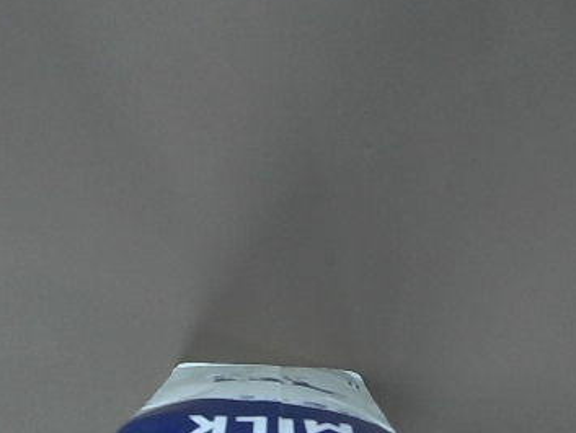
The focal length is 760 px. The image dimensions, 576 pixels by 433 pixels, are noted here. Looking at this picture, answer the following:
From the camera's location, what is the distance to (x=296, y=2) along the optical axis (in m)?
0.310

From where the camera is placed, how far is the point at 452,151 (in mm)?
307

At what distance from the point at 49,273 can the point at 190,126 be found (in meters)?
0.082

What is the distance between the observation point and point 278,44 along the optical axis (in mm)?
309

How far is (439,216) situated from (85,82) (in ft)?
0.498

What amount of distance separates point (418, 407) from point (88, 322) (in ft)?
0.443

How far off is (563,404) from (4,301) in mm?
226

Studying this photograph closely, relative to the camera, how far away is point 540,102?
31.0cm

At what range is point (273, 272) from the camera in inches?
11.89

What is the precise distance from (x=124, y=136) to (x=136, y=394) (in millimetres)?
103

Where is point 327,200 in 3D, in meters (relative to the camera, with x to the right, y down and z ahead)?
(0.015, -0.006, 0.305)

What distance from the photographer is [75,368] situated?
0.974ft

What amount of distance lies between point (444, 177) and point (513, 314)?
60 millimetres

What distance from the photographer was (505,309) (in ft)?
0.995

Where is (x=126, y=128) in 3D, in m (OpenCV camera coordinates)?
(-0.065, -0.035, 0.305)

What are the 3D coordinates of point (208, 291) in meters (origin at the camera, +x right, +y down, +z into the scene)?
(-0.032, 0.030, 0.301)

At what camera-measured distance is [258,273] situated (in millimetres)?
302

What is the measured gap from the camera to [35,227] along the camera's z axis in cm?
30.1
